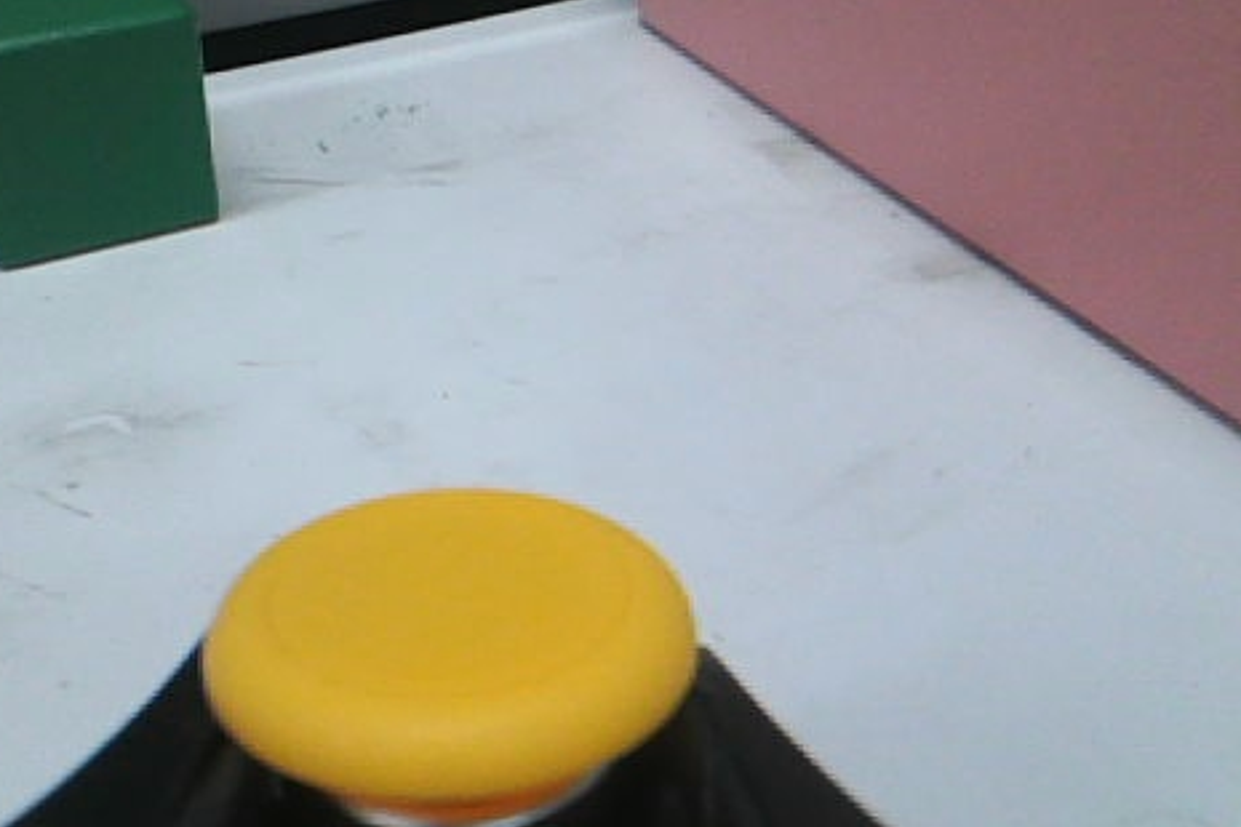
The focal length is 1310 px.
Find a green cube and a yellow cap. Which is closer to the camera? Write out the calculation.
Green cube: pixel (60, 46), depth: about 24.6 cm
Yellow cap: pixel (457, 646), depth: about 9.6 cm
Comparison: 9.6 < 24.6
Closer: yellow cap
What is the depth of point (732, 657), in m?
0.201
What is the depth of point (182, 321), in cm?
25.9
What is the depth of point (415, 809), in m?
0.091
